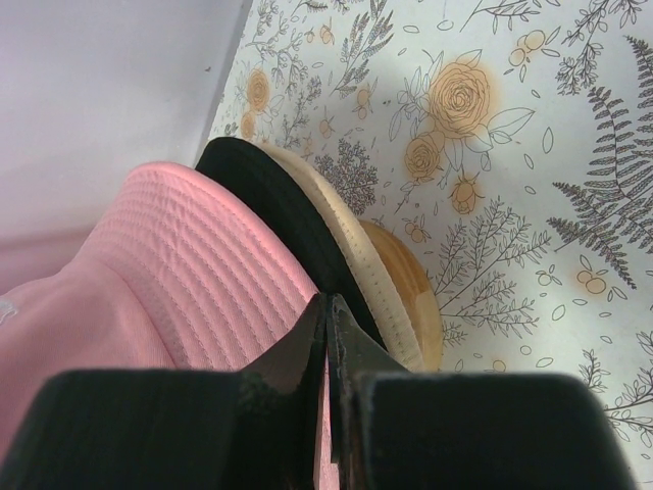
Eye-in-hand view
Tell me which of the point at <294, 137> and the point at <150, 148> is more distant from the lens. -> The point at <150, 148>.
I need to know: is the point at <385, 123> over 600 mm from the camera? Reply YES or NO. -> NO.
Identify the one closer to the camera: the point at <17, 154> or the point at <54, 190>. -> The point at <17, 154>.
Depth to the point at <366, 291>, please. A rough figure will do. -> About 150 mm.
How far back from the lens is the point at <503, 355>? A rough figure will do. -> About 242 mm.
